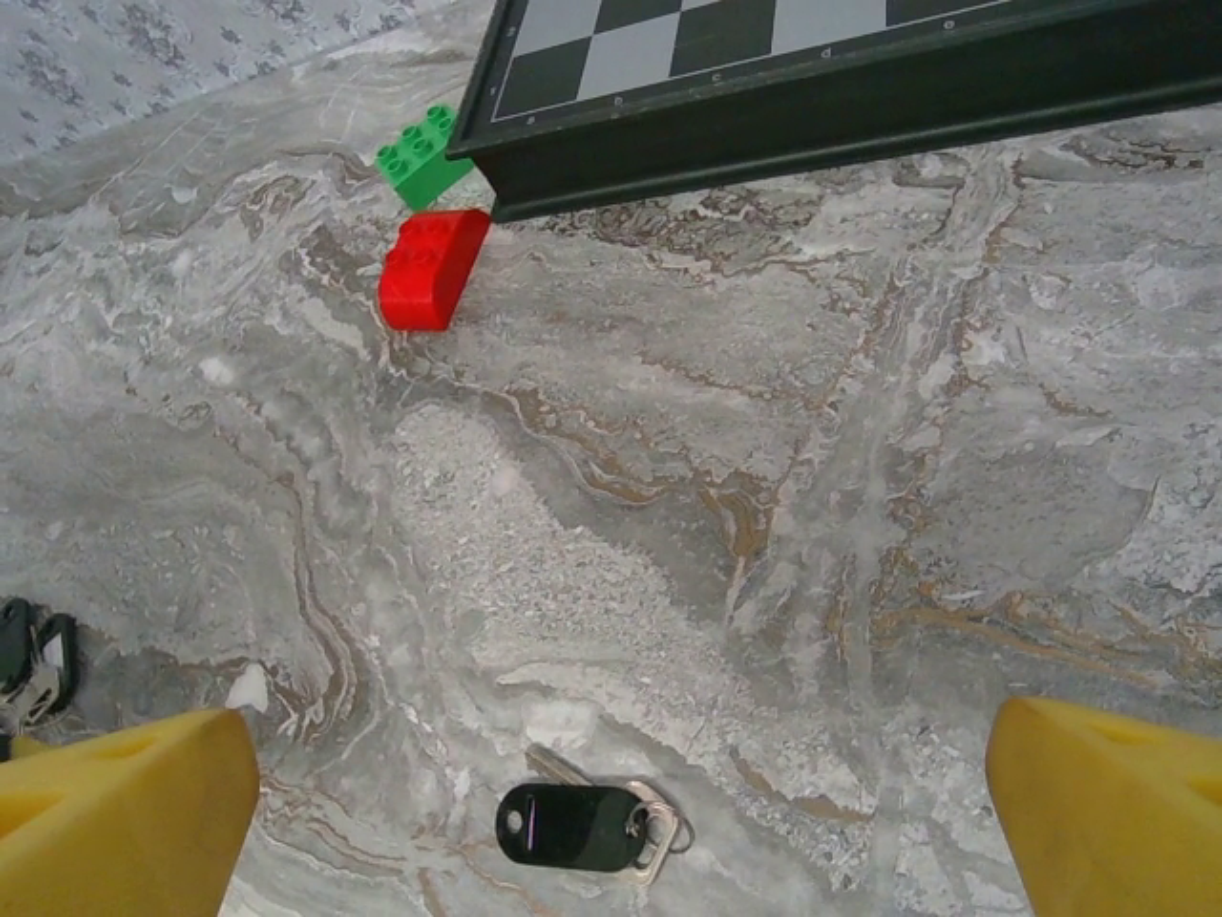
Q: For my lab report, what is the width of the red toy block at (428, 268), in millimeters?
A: I'd say 37 millimetres.
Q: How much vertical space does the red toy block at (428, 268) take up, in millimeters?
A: It stands 21 millimetres high.
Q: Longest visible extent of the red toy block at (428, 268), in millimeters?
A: around 58 millimetres
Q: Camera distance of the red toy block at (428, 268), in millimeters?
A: Roughly 324 millimetres from the viewpoint.
